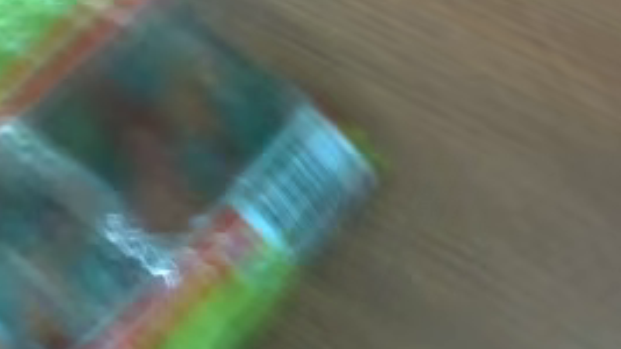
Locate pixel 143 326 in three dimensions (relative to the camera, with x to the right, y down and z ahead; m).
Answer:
(-0.046, 0.042, 0.205)

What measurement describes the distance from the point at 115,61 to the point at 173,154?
0.109 ft

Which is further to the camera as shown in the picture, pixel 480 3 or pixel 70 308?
pixel 480 3

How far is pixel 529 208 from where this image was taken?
243mm

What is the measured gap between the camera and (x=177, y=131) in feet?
0.70

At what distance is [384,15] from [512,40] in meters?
0.04

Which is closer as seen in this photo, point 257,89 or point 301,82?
point 257,89

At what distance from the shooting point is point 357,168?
223 mm

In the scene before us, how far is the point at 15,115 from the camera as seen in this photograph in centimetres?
20.9

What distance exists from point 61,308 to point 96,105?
58 millimetres

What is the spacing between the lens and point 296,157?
0.21 m

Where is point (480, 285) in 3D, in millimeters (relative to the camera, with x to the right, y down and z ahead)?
(49, 33, 241)

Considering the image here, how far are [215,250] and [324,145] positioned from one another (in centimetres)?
4.2

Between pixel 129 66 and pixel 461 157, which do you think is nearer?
pixel 129 66

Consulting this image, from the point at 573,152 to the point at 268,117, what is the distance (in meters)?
0.10

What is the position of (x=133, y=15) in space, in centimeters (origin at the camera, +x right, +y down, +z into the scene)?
(-5.3, -4.8, 22.0)

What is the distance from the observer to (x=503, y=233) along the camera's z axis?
242 millimetres

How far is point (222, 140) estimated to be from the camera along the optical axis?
21.2 cm

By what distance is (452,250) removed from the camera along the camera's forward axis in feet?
0.79

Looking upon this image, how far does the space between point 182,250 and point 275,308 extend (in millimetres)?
46

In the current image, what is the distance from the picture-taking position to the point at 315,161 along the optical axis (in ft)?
0.70
